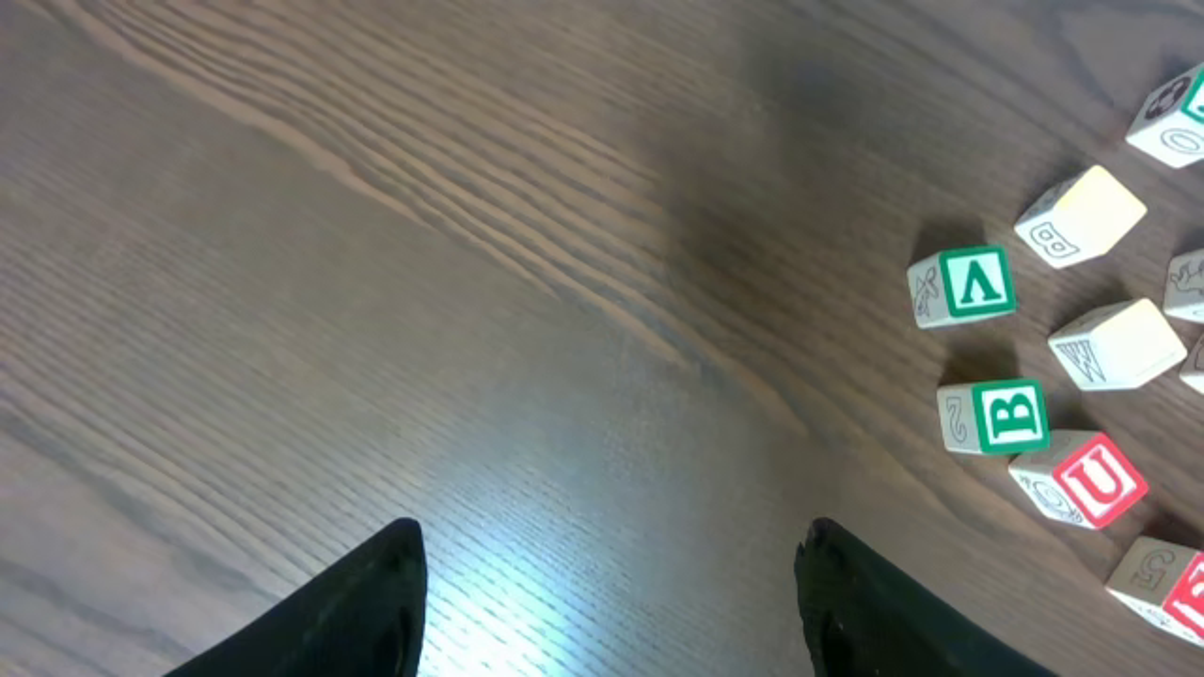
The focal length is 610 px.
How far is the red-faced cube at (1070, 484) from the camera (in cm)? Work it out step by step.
Real span: about 4.1 cm
Edge pixels: (1041, 508), (1117, 447)
Span in pixels = sqrt((1117 - 1041)^2 + (508 - 447)^2) = 97 px
Depth = focal length * real span / span in pixels = 610 * 4.1 / 97 = 25.8 cm
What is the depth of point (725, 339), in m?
0.296
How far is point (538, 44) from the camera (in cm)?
31.7
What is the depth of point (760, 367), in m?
0.294
